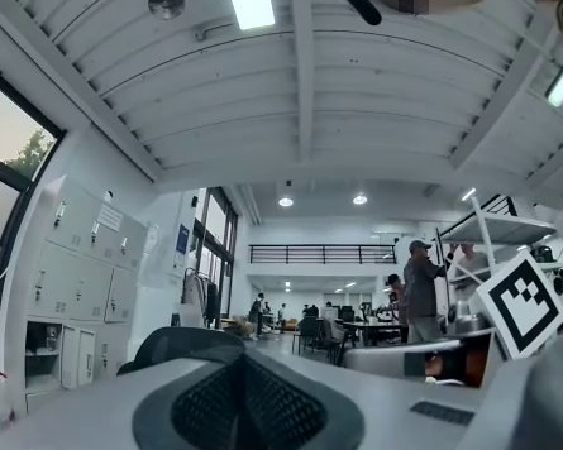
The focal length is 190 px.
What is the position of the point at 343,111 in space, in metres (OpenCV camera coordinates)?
(0.609, -1.077, 1.748)

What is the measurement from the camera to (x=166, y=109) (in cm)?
155.6

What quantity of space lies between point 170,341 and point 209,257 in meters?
4.451

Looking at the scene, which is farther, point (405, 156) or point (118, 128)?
point (405, 156)

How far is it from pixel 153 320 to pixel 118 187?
1.484m

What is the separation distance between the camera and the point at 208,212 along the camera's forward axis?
4586 mm

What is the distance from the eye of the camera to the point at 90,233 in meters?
0.913

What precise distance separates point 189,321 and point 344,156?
269.8 cm

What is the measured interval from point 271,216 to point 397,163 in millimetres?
4295

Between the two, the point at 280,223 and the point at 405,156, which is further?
the point at 280,223

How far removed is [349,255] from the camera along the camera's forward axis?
581.1 centimetres

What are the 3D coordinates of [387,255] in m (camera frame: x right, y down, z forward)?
(3.459, 0.906, 5.959)

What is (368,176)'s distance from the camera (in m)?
2.162

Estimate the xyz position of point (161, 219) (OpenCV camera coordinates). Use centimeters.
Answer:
(-165.8, -12.5, 234.9)

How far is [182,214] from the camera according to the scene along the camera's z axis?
2.928m

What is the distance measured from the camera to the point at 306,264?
222.27 inches

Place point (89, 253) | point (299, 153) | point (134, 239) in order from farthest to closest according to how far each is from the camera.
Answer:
1. point (299, 153)
2. point (134, 239)
3. point (89, 253)

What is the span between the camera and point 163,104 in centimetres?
149.9

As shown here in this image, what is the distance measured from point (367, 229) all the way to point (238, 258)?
427.3 centimetres

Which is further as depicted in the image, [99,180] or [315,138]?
[315,138]

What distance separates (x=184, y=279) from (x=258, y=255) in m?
3.029

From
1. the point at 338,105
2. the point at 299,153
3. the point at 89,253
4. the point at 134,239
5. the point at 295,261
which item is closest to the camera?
the point at 89,253

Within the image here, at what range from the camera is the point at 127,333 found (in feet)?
3.565
